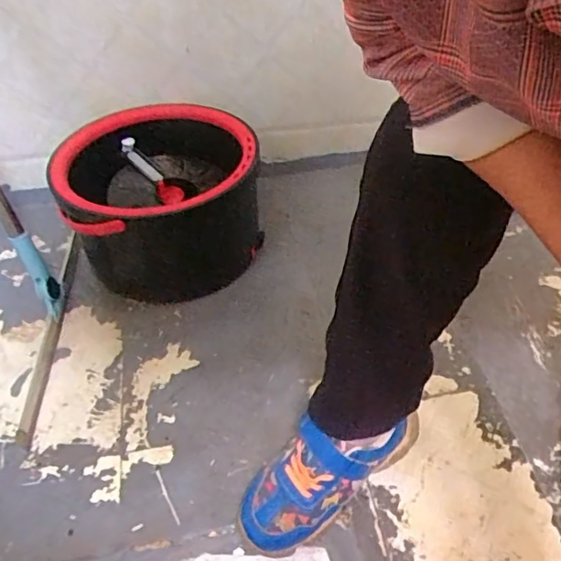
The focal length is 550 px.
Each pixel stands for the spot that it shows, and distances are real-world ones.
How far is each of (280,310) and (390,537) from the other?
1.194ft

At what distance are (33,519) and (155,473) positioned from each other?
0.464 feet

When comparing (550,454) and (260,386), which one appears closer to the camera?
(260,386)

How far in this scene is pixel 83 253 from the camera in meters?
0.892

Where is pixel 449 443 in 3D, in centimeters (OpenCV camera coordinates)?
(21.2, 20.4, 67.7)

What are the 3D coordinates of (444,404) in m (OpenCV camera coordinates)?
(0.216, 0.163, 0.714)

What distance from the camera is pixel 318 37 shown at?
90.8 cm

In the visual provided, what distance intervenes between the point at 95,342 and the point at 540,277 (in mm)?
863

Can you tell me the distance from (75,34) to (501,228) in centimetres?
72.1

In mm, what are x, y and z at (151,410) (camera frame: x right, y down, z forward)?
(-172, 173, 732)

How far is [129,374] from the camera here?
0.774 meters

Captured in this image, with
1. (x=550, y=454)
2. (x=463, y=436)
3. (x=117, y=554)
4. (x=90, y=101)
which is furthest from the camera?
(x=90, y=101)

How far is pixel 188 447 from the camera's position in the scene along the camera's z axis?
0.695m

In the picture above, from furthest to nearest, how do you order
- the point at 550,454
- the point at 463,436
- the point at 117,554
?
the point at 550,454 → the point at 463,436 → the point at 117,554

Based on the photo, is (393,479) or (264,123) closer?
(393,479)

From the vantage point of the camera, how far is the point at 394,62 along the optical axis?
1.116 feet

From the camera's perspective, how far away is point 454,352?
2.500 ft

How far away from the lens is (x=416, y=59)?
0.326 meters

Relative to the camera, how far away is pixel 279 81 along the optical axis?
94.8 centimetres

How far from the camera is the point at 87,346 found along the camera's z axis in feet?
2.657

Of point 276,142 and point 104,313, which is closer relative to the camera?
point 104,313

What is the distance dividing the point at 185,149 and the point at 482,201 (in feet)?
1.981
